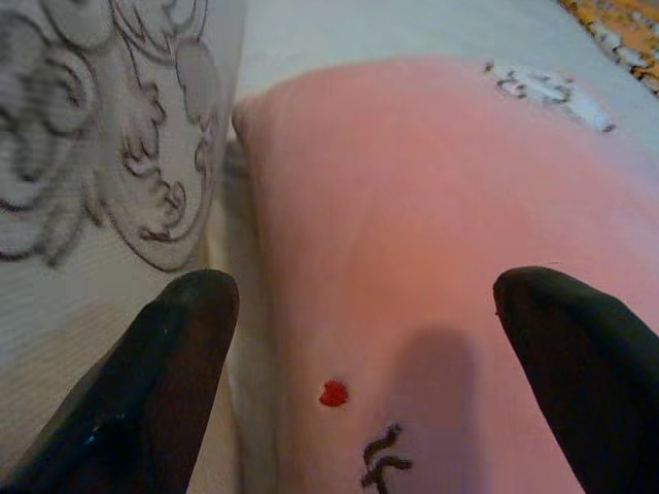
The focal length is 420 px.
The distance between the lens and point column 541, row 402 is 8.7 centimeters.
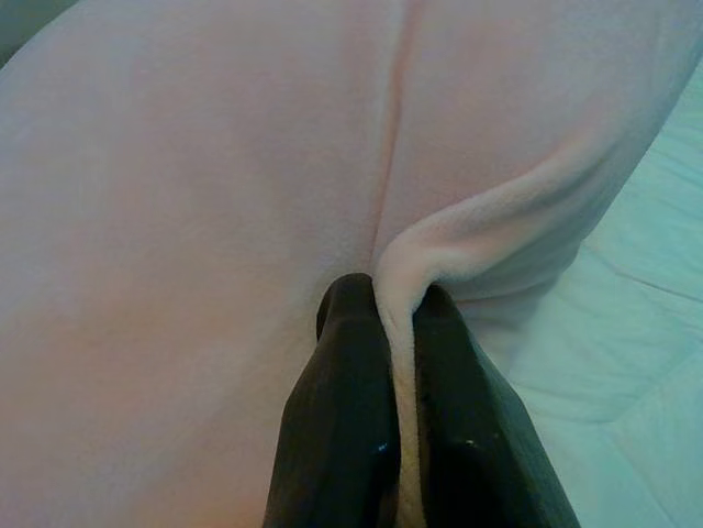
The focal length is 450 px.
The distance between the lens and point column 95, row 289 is 10.3 centimeters.
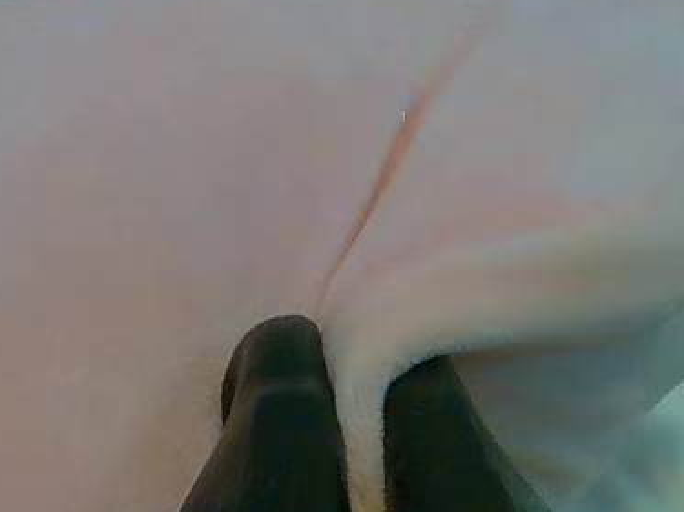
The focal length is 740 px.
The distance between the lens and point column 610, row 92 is 13.2 centimeters.
